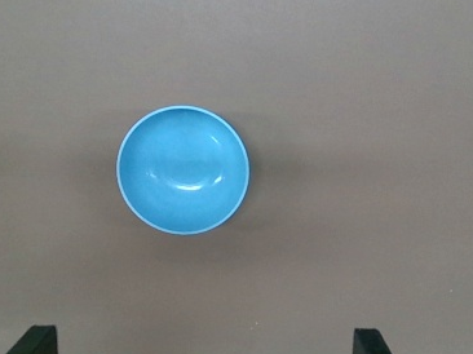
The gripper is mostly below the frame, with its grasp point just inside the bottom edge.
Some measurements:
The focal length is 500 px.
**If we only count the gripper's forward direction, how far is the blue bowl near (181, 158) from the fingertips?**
Estimated 38.6 centimetres.

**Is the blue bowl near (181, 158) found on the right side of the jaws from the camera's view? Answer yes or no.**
no

